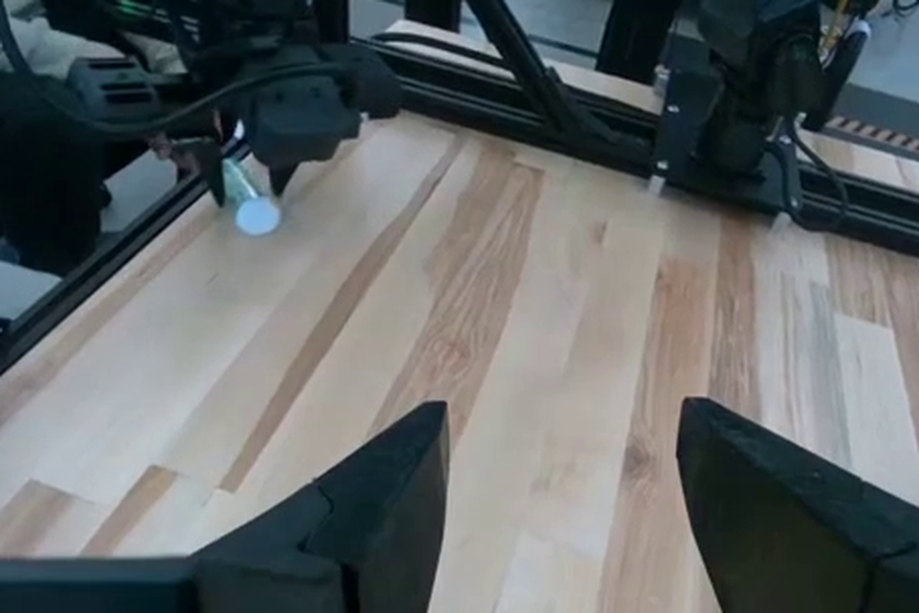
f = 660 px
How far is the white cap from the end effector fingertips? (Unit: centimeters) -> 38.9
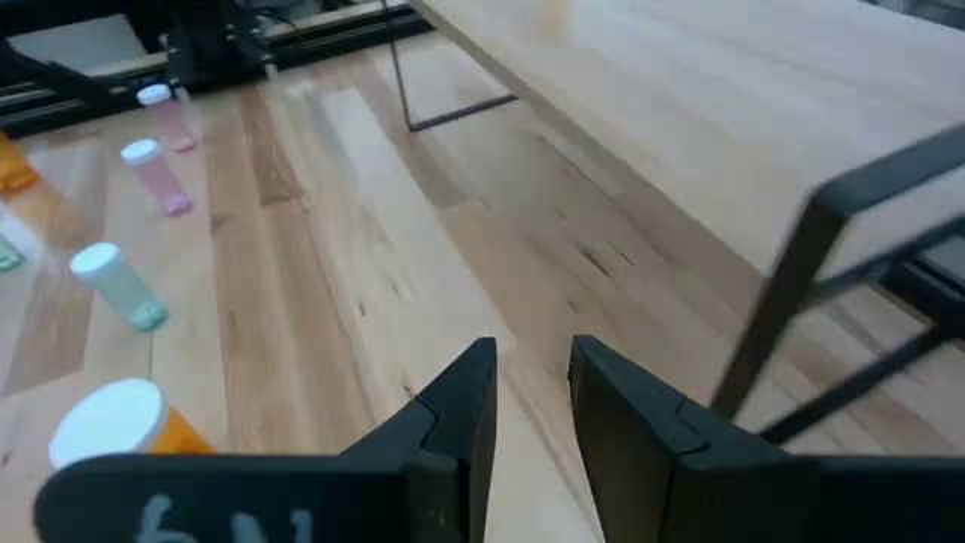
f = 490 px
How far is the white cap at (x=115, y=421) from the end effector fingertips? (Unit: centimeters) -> 21.0
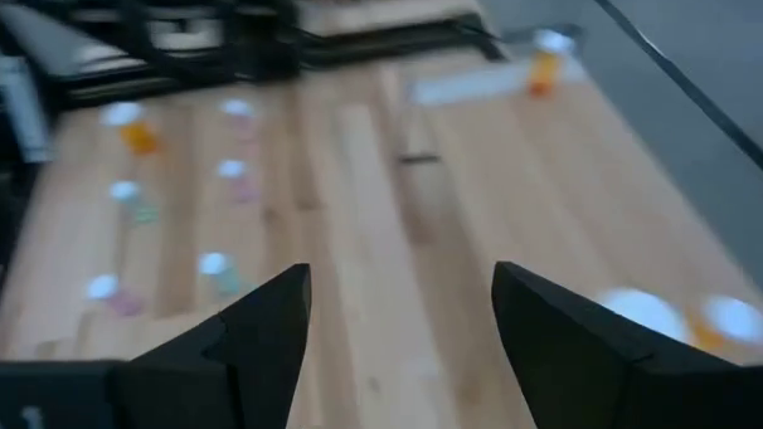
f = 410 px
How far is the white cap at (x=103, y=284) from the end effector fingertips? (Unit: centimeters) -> 43.4
